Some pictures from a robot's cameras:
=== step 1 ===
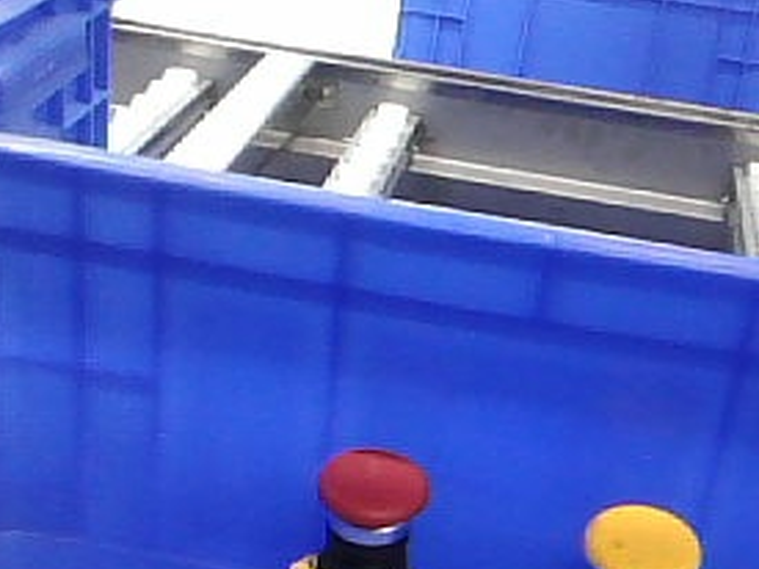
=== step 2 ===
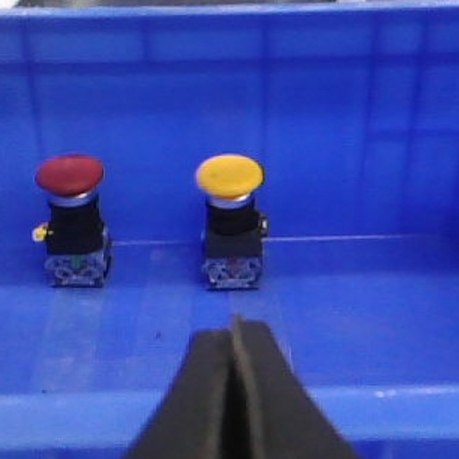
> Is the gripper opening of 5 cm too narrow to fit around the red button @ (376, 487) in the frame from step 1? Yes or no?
no
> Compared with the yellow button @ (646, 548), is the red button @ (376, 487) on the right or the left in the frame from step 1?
left
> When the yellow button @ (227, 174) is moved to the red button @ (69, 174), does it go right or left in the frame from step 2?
left
